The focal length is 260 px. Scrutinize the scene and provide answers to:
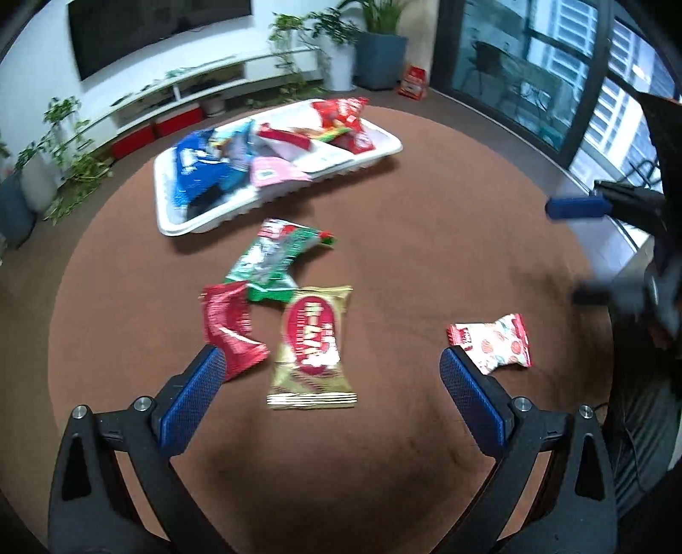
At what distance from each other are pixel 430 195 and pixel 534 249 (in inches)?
5.36

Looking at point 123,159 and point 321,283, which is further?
point 123,159

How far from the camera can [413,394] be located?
0.501 ft

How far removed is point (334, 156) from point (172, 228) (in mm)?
171

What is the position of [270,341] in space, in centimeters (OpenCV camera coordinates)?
(-4.2, 4.6, 17.3)

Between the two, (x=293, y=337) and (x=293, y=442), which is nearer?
(x=293, y=442)

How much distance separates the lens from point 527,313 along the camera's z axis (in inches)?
7.26

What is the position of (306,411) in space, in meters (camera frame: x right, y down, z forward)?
(-0.016, 0.085, 0.147)

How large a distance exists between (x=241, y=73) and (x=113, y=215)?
1738 millimetres

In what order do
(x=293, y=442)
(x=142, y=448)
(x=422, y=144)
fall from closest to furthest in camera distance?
(x=142, y=448) → (x=293, y=442) → (x=422, y=144)

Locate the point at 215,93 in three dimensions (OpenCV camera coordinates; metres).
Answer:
(-0.799, -1.246, 1.366)

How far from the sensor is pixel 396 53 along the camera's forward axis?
4.919ft

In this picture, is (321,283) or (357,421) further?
(321,283)

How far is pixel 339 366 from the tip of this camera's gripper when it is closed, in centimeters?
3.9

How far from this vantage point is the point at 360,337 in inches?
6.93

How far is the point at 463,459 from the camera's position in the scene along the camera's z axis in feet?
0.406

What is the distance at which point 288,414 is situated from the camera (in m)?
0.145

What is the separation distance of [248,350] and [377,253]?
12.8 centimetres

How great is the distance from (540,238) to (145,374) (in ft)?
1.367

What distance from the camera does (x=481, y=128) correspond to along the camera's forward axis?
1.533 metres

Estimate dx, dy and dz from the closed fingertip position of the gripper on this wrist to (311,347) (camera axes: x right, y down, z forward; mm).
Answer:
(-13, 12, 34)

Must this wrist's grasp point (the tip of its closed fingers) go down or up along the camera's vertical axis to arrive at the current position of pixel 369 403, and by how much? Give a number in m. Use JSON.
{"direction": "down", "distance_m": 0.047}

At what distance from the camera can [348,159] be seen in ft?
0.821

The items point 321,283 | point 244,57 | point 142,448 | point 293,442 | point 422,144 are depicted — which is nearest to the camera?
point 142,448

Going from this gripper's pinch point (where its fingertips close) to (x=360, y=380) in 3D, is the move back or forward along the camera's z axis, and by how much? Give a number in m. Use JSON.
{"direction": "forward", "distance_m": 0.028}

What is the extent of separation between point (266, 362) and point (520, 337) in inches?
7.63

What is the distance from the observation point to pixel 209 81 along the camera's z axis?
4.379ft
